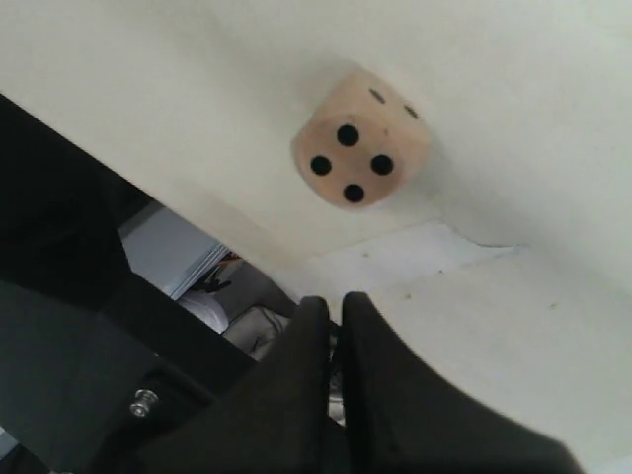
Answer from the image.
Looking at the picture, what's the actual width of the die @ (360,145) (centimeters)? 3.9 centimeters.
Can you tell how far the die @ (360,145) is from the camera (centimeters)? 13.0 centimeters.
